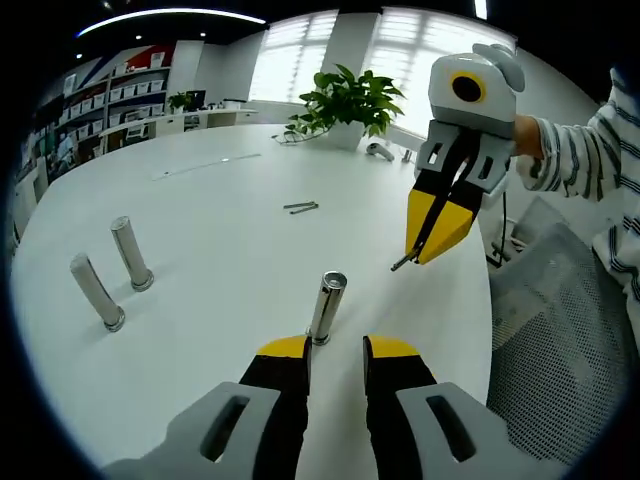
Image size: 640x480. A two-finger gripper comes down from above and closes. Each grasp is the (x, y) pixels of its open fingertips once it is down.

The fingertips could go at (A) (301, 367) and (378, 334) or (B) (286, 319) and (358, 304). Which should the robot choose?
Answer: B

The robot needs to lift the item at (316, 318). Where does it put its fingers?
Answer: [[298, 302], [351, 320]]

